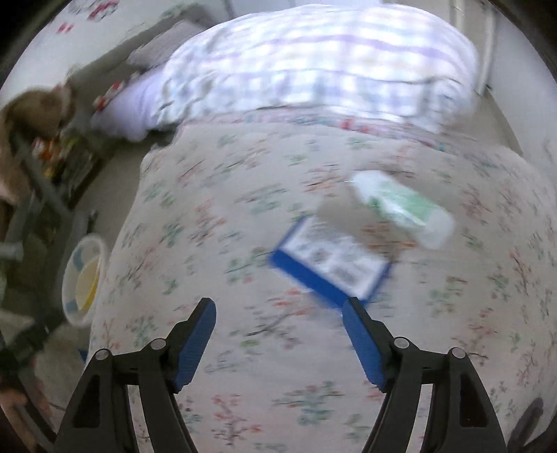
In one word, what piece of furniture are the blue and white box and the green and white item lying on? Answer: Bed
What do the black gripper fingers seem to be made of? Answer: They seem to be made of black plastic.
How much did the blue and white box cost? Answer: The photo can't show that.
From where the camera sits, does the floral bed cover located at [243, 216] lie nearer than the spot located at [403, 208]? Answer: no
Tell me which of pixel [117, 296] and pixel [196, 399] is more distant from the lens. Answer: pixel [117, 296]
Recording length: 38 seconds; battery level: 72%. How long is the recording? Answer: 38 seconds
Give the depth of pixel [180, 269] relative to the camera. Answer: 8.8 inches
